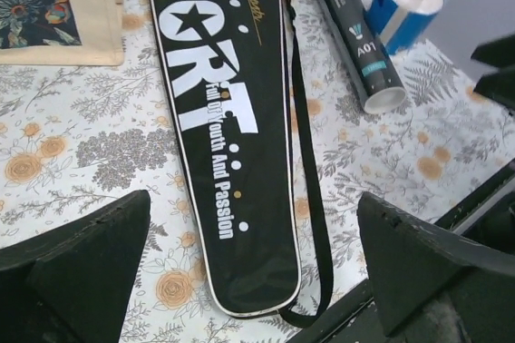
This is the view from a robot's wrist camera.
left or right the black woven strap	right
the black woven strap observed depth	37 cm
